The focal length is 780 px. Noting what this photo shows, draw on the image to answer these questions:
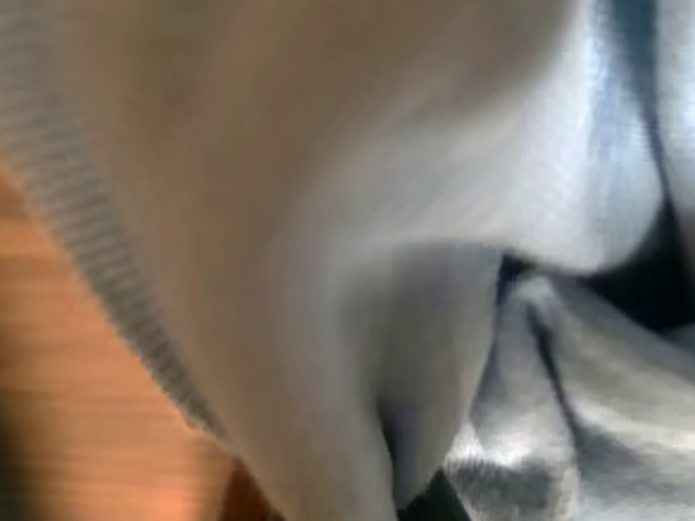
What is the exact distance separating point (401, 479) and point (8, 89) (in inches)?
2.34

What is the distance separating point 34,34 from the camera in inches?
2.86

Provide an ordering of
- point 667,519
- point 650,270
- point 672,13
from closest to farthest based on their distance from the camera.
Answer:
point 672,13 < point 650,270 < point 667,519

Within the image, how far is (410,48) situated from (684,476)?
79mm

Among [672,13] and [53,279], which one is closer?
[672,13]

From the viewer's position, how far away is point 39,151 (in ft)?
0.270

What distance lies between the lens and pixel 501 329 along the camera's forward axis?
10.0cm

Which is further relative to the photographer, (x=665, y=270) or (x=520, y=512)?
(x=520, y=512)

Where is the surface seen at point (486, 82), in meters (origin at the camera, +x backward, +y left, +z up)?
(-0.074, -0.014, 0.017)

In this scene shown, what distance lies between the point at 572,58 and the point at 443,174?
1.8 cm

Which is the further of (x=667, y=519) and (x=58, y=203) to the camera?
(x=667, y=519)

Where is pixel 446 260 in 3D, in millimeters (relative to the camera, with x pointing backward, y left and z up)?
(-90, -12, 0)

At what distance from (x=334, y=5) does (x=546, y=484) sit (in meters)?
0.079

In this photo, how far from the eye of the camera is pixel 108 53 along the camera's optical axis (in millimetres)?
74

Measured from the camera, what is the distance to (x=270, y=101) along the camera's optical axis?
75 millimetres

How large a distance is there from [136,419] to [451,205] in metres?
0.060

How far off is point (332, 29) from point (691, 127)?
39 mm

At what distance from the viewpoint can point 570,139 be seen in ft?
0.261

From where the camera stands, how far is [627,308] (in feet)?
0.322

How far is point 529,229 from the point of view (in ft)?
0.288

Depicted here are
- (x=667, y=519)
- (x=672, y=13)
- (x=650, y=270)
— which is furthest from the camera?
(x=667, y=519)

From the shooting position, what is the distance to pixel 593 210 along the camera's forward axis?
0.284 feet

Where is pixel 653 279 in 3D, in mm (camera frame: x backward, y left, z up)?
(-95, -38, -2)
